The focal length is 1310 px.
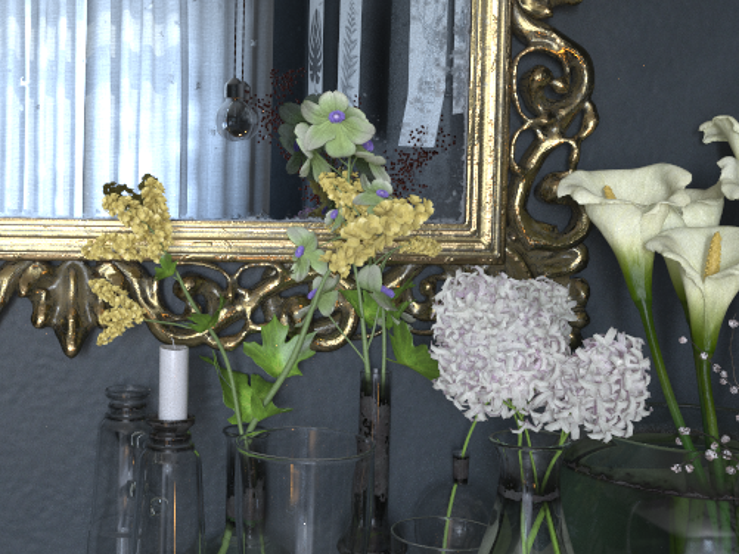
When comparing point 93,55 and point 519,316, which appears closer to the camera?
point 519,316

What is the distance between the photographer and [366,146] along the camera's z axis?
4.18 ft

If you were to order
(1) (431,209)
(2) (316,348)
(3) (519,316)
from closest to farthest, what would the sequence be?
(3) (519,316), (1) (431,209), (2) (316,348)

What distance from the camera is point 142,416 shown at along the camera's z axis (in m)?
1.25

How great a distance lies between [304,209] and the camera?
4.27 feet

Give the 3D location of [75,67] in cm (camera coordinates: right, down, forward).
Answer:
(-28, -20, 124)

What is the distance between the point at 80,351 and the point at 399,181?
1.19ft

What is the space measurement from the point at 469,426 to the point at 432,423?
4 cm

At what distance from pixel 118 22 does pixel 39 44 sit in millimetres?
80

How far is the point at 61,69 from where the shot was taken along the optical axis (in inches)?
48.7

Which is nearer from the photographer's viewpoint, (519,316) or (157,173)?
(519,316)

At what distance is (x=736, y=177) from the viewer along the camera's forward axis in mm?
1219

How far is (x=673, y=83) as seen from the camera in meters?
1.39

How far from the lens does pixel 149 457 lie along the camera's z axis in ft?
3.71

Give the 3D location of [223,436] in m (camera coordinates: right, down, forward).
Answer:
(-0.15, 0.16, 1.33)

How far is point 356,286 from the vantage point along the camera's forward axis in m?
1.31

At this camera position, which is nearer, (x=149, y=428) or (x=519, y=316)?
(x=519, y=316)

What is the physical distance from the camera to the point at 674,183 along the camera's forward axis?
4.00ft

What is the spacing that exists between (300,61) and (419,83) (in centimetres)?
12

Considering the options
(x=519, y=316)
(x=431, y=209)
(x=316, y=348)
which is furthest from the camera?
(x=316, y=348)

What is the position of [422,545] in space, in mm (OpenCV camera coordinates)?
(44, 232, 1157)

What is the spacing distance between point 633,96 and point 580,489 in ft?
1.43

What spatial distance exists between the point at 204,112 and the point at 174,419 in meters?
0.31
